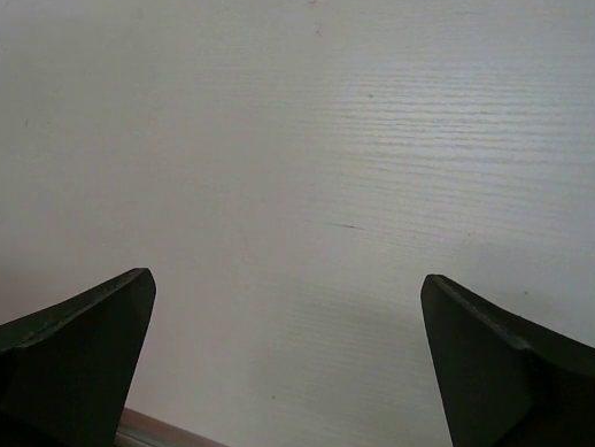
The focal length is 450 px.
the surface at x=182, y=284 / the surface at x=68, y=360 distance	0.22m.
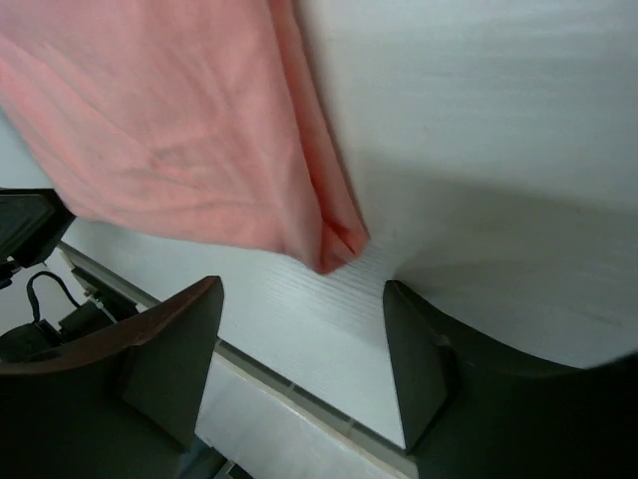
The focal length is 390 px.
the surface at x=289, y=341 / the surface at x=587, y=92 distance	0.20m.
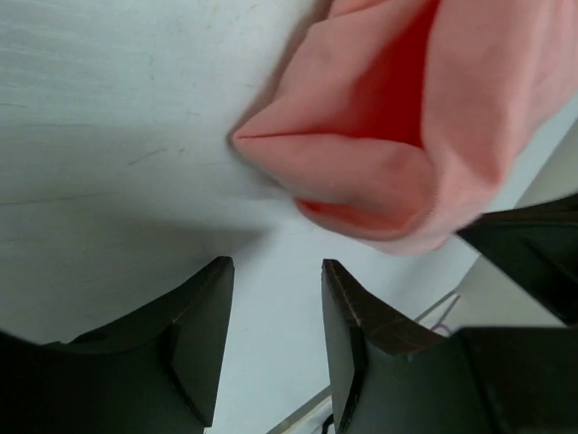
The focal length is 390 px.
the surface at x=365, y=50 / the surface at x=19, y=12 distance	0.08m.
